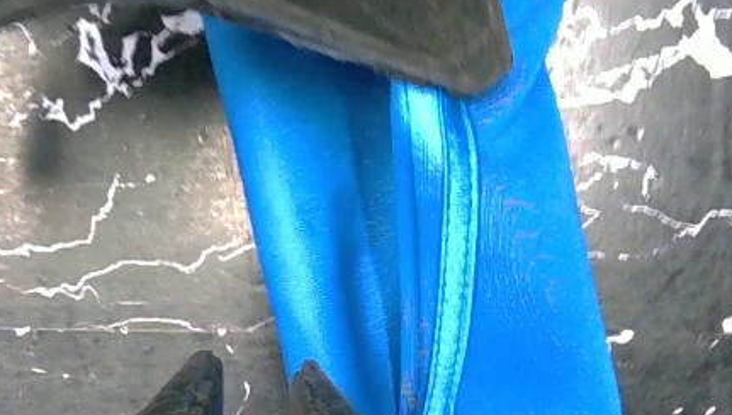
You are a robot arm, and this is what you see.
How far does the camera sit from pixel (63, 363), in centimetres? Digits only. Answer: 20.3
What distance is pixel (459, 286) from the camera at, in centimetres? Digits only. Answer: 17.5
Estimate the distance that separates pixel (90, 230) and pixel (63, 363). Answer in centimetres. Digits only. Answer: 4.0
